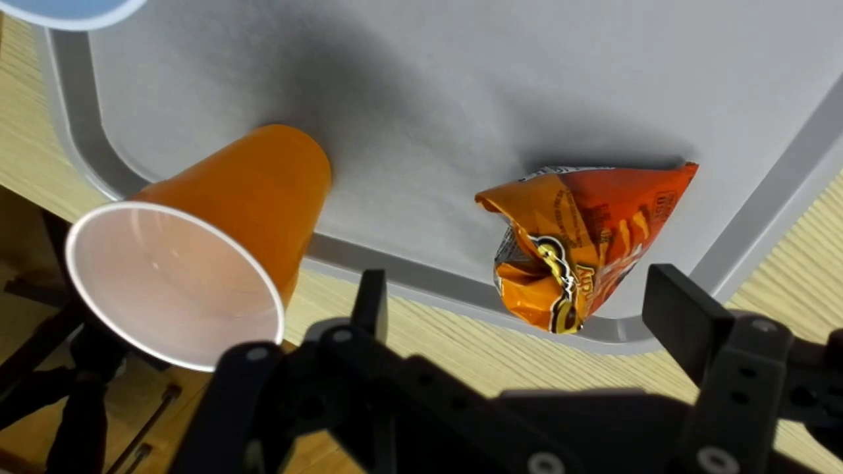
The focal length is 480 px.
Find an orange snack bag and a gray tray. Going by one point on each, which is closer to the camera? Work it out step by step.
Orange snack bag: pixel (587, 212), depth ≈ 22.6 cm
Gray tray: pixel (449, 94), depth ≈ 25.6 cm
Depths: 22.6 < 25.6
Closer: orange snack bag
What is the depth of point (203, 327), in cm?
23.5
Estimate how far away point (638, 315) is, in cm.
32.0
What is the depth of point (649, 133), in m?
0.252
